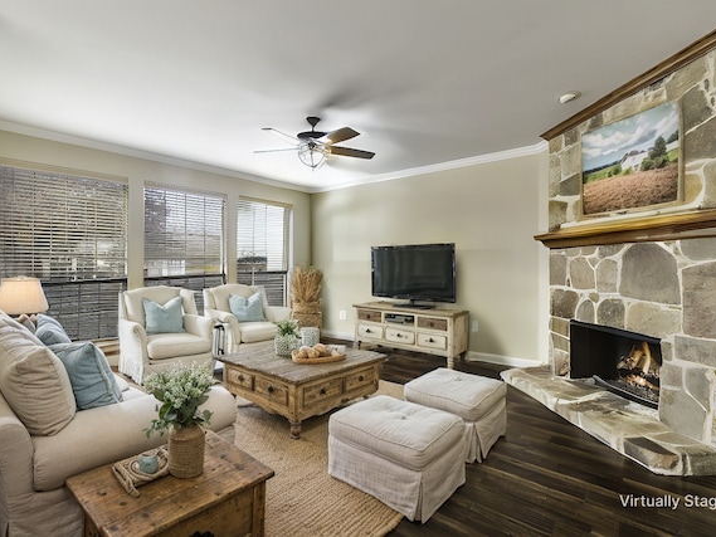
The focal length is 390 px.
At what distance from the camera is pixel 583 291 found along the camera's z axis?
11.5 ft

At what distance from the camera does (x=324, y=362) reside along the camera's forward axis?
10.1ft

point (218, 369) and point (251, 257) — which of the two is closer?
point (218, 369)

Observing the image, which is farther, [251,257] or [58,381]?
[251,257]

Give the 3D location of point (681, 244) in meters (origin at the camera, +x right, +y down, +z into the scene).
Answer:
(2.16, -0.16, 2.57)

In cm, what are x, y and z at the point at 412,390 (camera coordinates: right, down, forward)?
(37, 84, 266)

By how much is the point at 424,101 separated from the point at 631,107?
158cm

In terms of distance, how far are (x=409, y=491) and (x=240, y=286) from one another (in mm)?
3795

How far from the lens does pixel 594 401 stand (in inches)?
121

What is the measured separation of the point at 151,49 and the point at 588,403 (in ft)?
13.2

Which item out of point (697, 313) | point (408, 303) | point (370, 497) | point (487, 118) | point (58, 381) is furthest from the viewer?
point (408, 303)

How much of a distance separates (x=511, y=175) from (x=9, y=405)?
4733mm

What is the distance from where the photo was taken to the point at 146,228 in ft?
15.7

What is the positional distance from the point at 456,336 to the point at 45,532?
12.9ft

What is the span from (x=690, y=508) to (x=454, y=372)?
56.2 inches

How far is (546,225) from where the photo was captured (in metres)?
4.27

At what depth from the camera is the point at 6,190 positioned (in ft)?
12.4

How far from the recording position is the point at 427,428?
6.63ft

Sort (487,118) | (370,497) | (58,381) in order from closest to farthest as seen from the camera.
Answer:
(58,381) → (370,497) → (487,118)

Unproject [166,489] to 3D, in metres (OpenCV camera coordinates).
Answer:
(-0.70, 0.81, 1.42)

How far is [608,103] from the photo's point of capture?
314cm

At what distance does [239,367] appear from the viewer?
3069mm

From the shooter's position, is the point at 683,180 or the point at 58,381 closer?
the point at 58,381
